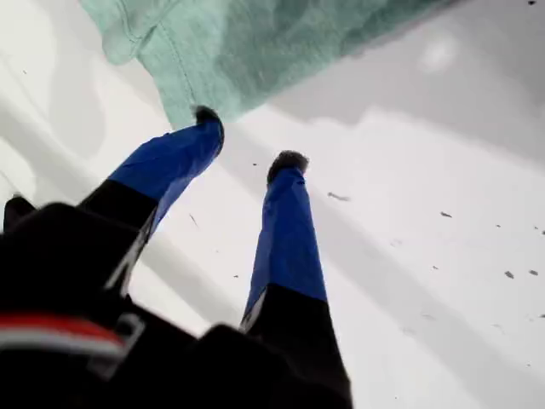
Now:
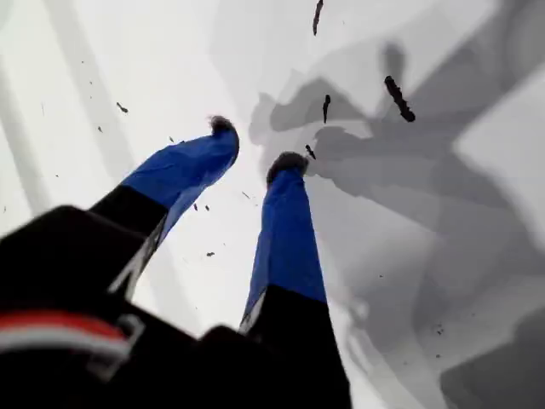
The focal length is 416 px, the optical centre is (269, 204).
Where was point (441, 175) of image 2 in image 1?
out of view
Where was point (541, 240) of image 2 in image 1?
out of view
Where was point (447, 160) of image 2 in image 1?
out of view
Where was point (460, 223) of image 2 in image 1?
out of view
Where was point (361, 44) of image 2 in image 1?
out of view
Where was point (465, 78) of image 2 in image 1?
out of view
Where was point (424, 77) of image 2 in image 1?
out of view
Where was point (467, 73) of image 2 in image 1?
out of view
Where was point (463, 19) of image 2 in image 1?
out of view
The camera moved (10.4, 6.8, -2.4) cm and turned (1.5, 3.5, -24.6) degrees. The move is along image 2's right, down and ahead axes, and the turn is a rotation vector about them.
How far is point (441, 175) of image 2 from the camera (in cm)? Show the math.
In image 1: out of view, so can't triangulate
Estimated depth ≈ 14.0 cm
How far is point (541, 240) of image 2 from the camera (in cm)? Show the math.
In image 1: out of view, so can't triangulate
Estimated depth ≈ 12.9 cm
